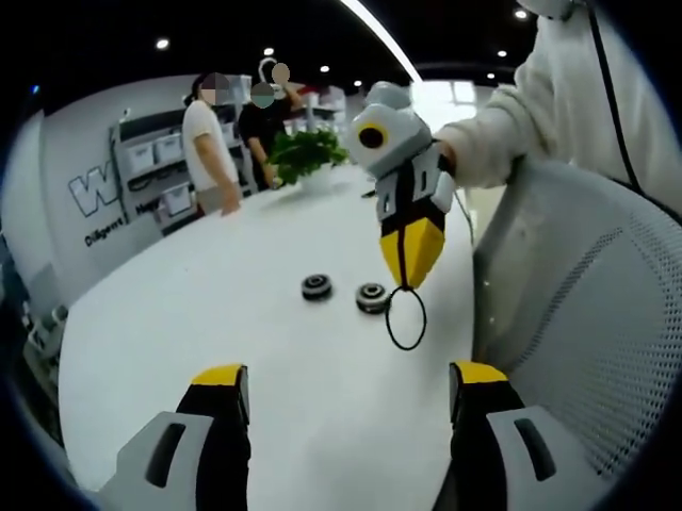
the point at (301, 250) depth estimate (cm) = 44.7
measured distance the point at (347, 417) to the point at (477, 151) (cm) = 32.2
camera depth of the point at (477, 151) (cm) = 22.6
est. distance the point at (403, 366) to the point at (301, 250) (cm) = 31.7
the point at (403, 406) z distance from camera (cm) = 15.6
